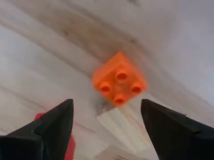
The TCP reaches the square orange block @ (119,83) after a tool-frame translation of 0.006 m right, 0.016 m up and 0.003 m forward.
